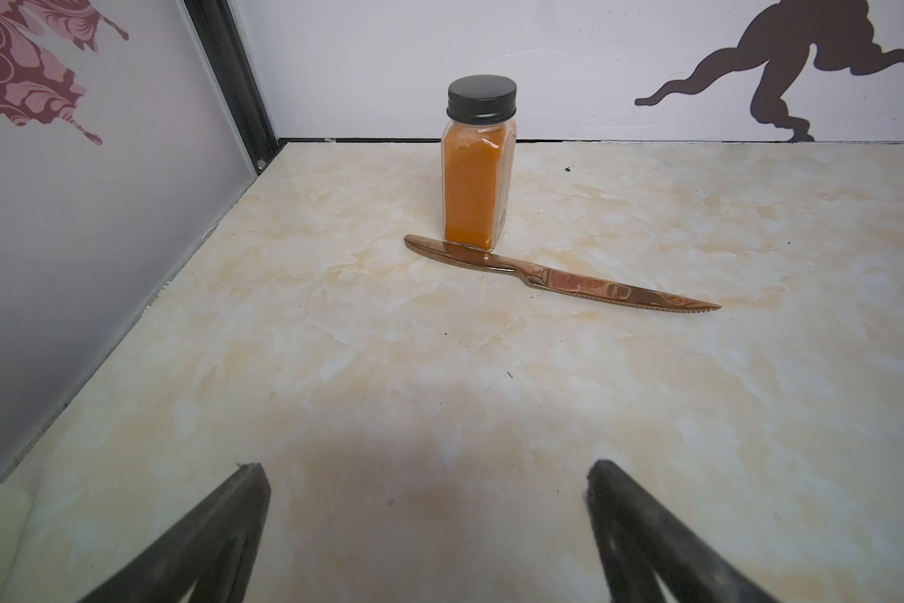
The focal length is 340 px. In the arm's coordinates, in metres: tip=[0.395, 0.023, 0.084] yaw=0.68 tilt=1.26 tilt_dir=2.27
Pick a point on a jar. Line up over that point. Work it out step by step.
Jar: pixel (480, 132)
Where the gripper would land: (431, 548)
Gap right in the picture ≈ 0.039 m
Gap up in the picture ≈ 0.180 m
Picture right, in the arm's axes = (cos(yaw), sin(yaw)) = (cos(0.68), sin(0.68)) = (0.778, 0.629)
Picture up, in the arm's axes = (-sin(yaw), cos(yaw)) = (-0.629, 0.778)
Move = gap right × picture right + gap up × picture up = 0.039 × (0.778, 0.629) + 0.180 × (-0.629, 0.778) = (-0.083, 0.165) m
New position = tip + move = (0.395, 0.023) + (-0.083, 0.165) = (0.312, 0.188) m
Distance to move = √((-0.083)² + 0.165²) = 0.185 m
Lined up already (within 0.02 m)? 0.185 ≥ 0.02, so no
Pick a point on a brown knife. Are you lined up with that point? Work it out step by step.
Brown knife: pixel (540, 277)
Where the gripper would land: (431, 548)
Gap right in the picture ≈ 0.083 m
Gap up in the picture ≈ 0.147 m
Picture right, in the arm's axes = (cos(yaw), sin(yaw)) = (cos(0.68), sin(0.68)) = (0.778, 0.629)
Picture up, in the arm's axes = (-sin(yaw), cos(yaw)) = (-0.629, 0.778)
Move = gap right × picture right + gap up × picture up = 0.083 × (0.778, 0.629) + 0.147 × (-0.629, 0.778) = (-0.028, 0.167) m
New position = tip + move = (0.395, 0.023) + (-0.028, 0.167) = (0.367, 0.190) m
Distance to move = √((-0.028)² + 0.167²) = 0.169 m
Lined up (within 0.02 m)? 0.169 ≥ 0.02, so no
